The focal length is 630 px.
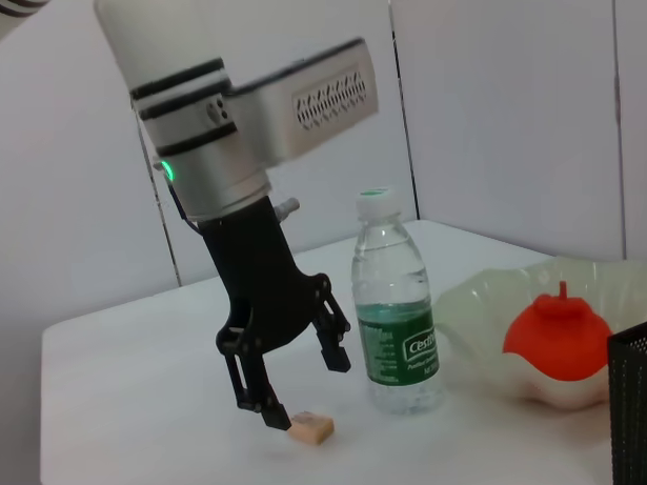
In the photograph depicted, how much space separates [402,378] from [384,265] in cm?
8.9

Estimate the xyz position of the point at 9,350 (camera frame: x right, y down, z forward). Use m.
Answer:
(-0.425, 0.147, 0.874)

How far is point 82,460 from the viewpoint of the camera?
1.719 ft

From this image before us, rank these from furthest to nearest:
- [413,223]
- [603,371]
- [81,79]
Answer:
[413,223] > [81,79] > [603,371]

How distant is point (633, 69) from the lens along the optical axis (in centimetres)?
62.9

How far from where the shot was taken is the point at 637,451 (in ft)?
1.14

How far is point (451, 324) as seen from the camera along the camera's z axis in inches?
21.93

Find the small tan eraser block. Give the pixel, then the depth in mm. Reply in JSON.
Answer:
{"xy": [311, 427], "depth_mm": 486}

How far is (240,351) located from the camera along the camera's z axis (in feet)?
1.34

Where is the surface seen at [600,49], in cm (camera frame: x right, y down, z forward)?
(28.4, -19.7, 65.9)

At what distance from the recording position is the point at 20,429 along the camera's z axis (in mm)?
900

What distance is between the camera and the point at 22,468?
91.1 cm

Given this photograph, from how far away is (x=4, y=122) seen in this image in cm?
82.0

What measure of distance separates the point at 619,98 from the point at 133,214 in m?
0.63

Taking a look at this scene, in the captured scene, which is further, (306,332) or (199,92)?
(306,332)

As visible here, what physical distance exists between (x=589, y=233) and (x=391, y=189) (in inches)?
14.62

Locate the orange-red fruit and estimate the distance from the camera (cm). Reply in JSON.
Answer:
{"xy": [558, 337], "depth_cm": 47.4}

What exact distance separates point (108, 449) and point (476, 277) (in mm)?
359

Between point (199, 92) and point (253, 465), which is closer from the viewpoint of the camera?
point (199, 92)
